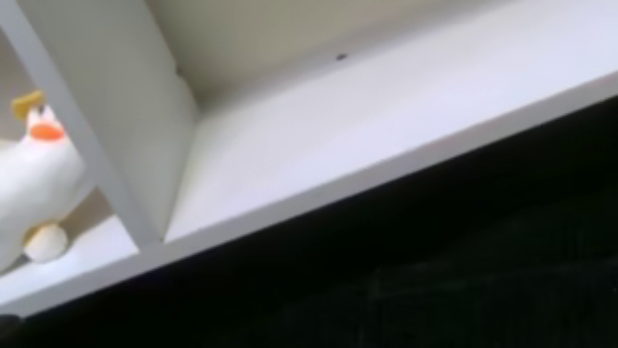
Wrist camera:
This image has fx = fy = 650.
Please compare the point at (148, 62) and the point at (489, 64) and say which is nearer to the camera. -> point at (489, 64)
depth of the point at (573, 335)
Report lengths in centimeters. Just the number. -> 29.6
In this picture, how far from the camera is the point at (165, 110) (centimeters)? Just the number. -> 40.7
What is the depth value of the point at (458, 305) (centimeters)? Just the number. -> 34.3
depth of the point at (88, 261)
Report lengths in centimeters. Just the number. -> 34.5
